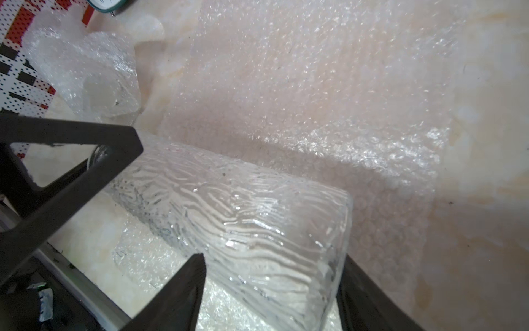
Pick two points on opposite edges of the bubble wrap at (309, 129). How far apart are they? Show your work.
Physical size ≈ 30.8 cm
Endpoints: (172, 100), (439, 157)
Size in pixels = √((439 − 172)² + (157 − 100)²) = 273 px
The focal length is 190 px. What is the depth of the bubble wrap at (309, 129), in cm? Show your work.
Depth = focal length × physical size ÷ size in pixels = 190 × 30.8 ÷ 273 = 21.4 cm
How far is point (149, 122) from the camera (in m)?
0.275
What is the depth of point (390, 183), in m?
0.154
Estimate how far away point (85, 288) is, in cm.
23.8
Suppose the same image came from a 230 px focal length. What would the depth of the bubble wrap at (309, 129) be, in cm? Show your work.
Depth = focal length × physical size ÷ size in pixels = 230 × 30.8 ÷ 273 = 25.9 cm
